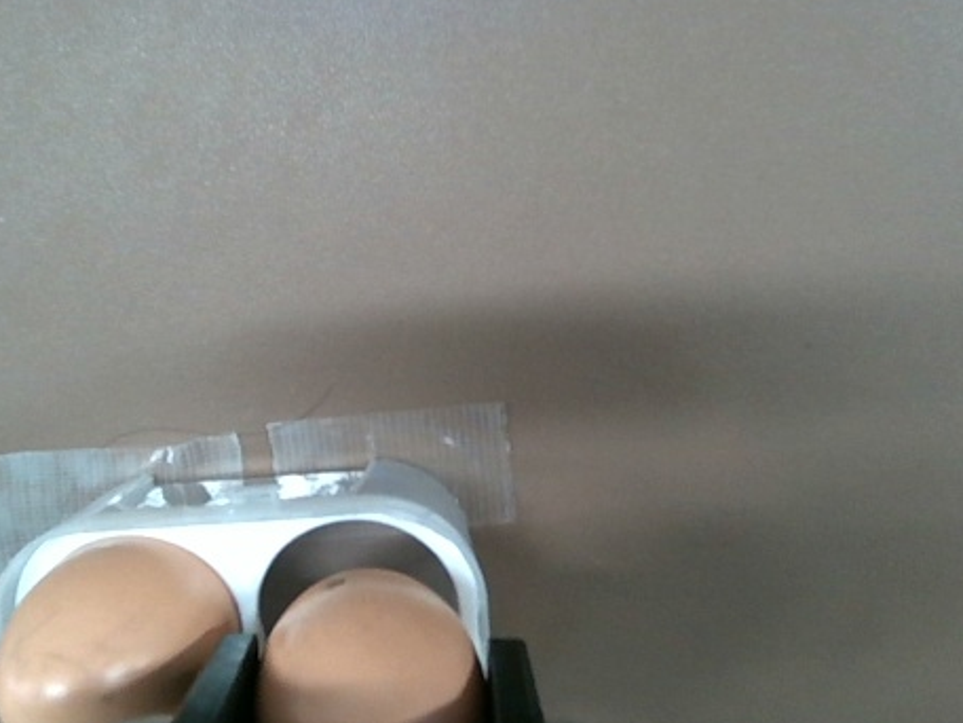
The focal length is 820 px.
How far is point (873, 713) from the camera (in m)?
0.21
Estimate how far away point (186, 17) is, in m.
0.18
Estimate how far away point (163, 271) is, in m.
0.19
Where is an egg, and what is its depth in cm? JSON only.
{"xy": [370, 705], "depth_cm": 12.9}
